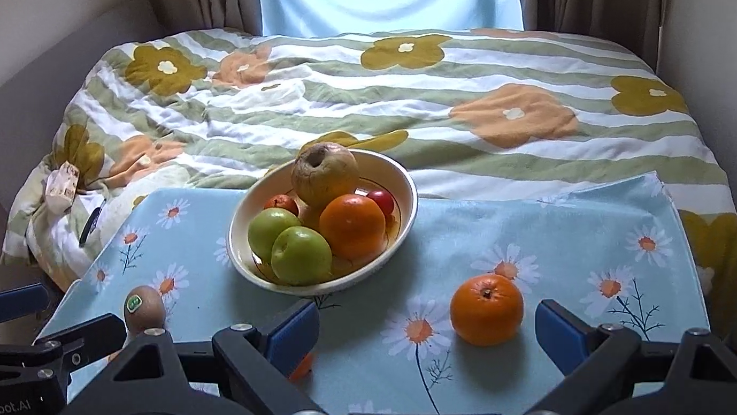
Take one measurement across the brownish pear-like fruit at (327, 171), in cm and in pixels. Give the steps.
Physical size ≈ 7.0 cm
Edge pixels: (294, 190), (354, 156)
Apparent size = √((354 - 294)² + (190 - 156)²) = 69 px
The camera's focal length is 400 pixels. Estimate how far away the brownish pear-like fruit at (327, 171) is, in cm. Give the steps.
Distance = focal length × physical size / apparent size = 400 × 7.0 / 69 = 40.6 cm
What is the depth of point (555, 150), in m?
0.755
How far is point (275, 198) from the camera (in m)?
0.405
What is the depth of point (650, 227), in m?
0.370
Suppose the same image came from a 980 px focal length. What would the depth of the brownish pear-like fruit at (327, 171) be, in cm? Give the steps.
Distance = focal length × physical size / apparent size = 980 × 7.0 / 69 = 99.4 cm
